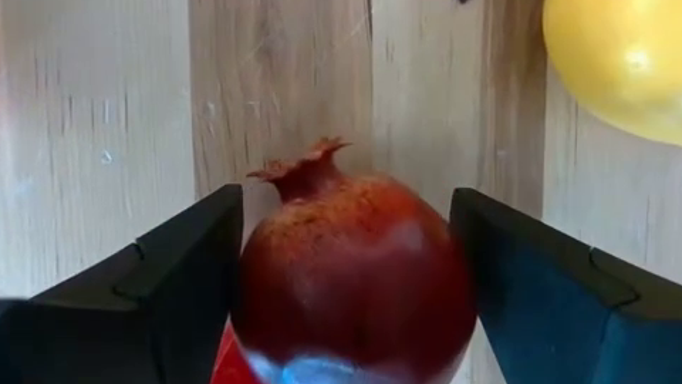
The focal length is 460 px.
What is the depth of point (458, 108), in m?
0.11
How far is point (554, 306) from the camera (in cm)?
6.9
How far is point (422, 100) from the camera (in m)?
0.11
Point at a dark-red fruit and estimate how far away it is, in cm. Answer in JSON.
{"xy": [351, 275], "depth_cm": 7.5}
